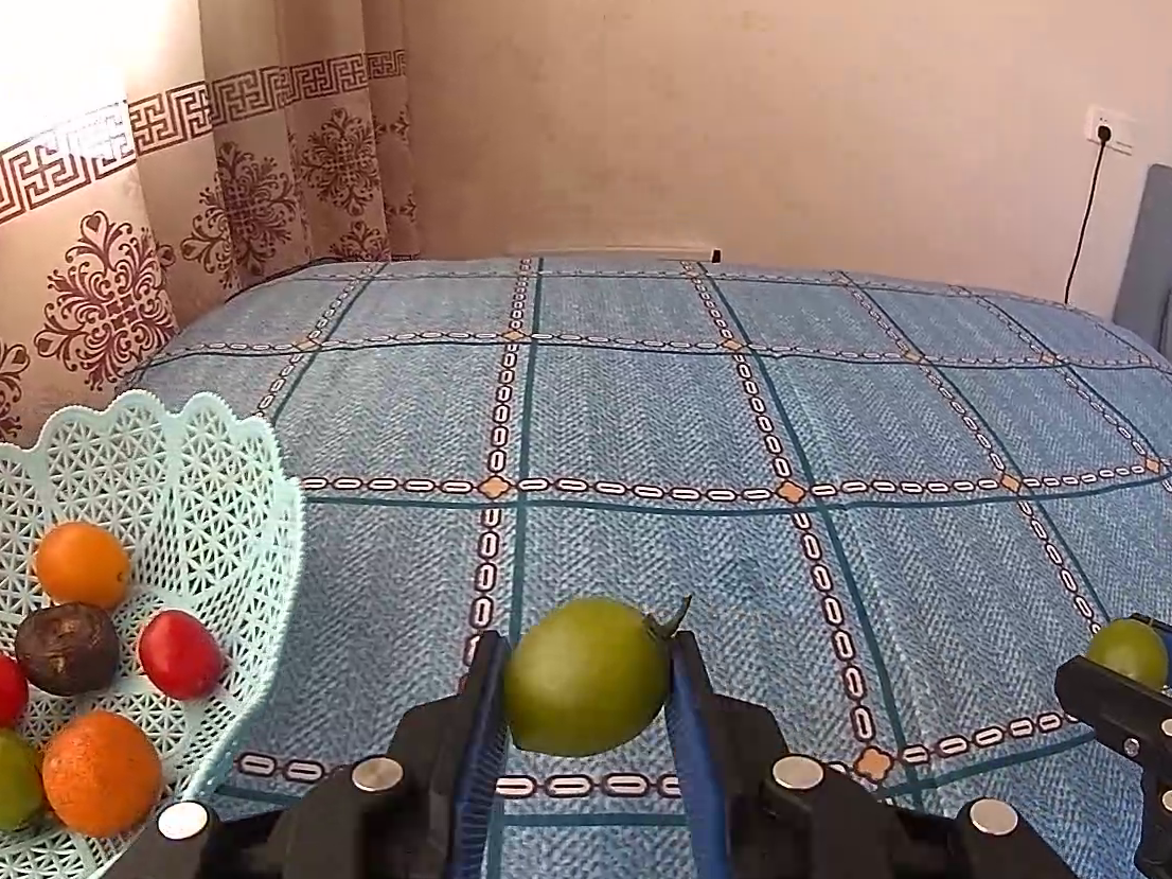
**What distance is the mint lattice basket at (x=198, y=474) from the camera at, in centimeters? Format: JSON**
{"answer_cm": 22.5}

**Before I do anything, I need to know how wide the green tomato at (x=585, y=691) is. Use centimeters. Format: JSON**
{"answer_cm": 2.9}

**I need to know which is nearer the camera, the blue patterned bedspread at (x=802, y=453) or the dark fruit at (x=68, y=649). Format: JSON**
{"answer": "dark fruit"}

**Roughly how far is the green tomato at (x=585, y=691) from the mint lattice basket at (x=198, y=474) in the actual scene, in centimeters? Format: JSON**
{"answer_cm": 19.7}

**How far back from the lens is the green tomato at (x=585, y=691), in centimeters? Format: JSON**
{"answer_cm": 10.6}

